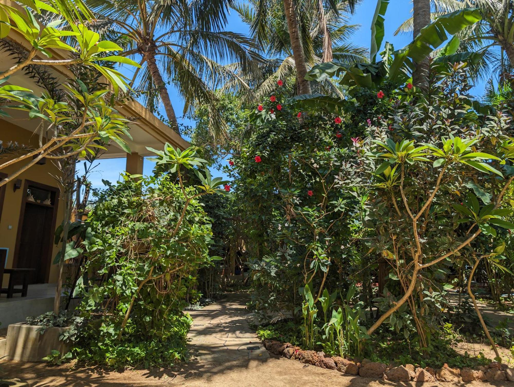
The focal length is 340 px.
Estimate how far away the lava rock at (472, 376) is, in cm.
370.3
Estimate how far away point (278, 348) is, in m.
4.586
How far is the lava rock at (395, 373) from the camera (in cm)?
368.9
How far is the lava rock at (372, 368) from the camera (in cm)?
378.1
